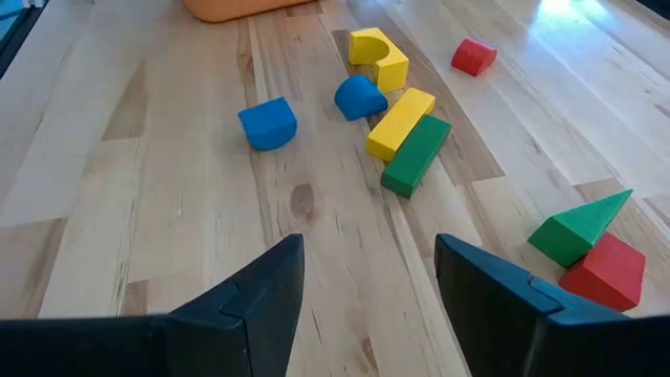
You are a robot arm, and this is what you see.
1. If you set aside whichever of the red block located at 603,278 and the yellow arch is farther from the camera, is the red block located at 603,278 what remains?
yes
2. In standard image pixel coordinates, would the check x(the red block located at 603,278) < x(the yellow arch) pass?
no
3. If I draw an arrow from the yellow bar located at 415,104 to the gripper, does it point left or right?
left
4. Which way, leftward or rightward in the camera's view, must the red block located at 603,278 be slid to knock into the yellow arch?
leftward
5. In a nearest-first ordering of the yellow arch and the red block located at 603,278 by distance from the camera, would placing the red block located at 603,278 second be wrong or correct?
wrong
